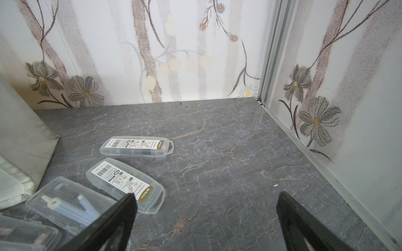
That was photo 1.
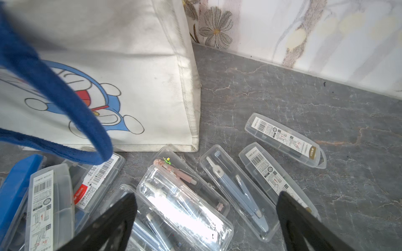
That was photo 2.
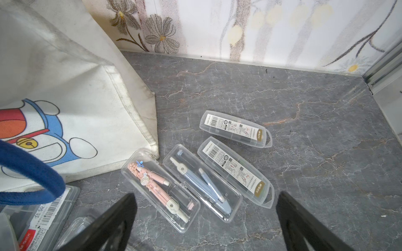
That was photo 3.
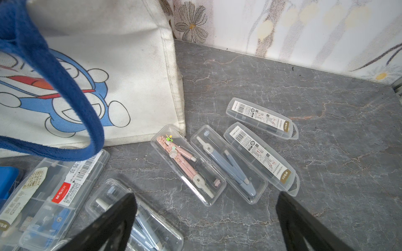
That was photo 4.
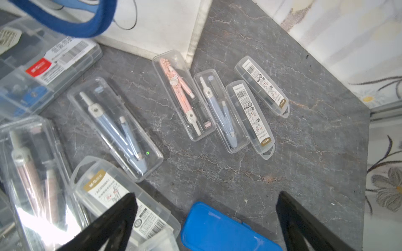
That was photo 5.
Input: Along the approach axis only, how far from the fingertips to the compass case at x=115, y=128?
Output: Approx. 108 mm.
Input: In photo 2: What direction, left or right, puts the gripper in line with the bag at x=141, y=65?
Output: Hmm, left.
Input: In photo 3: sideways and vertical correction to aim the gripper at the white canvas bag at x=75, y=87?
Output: Needs 123 mm left and 55 mm up to point at the white canvas bag at x=75, y=87.
